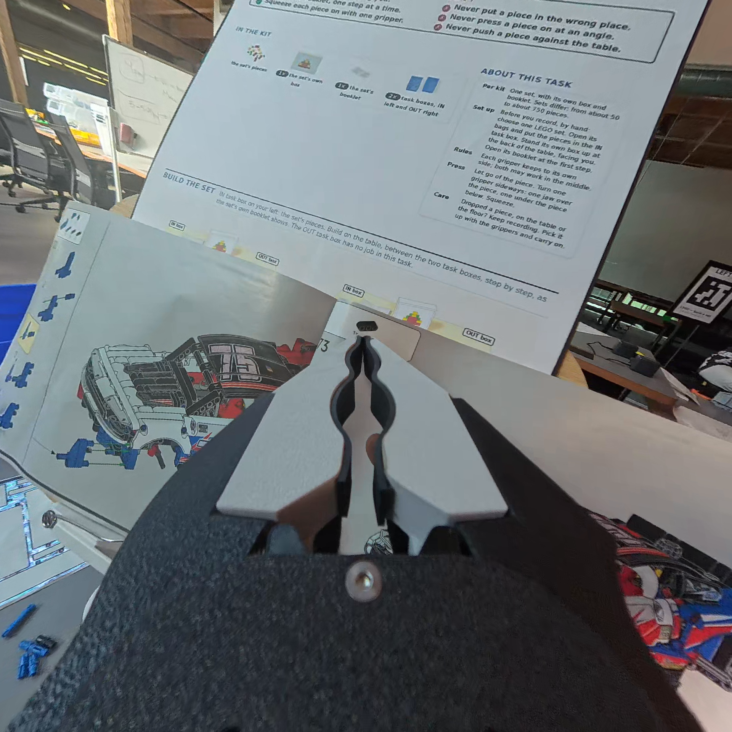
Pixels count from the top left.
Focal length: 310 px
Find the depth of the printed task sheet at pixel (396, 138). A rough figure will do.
Depth: 179 mm.
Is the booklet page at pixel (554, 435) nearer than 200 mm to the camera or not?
Yes.
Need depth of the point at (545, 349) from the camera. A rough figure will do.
151 mm, roughly.
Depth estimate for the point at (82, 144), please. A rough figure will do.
Somewhere near 3740 mm.
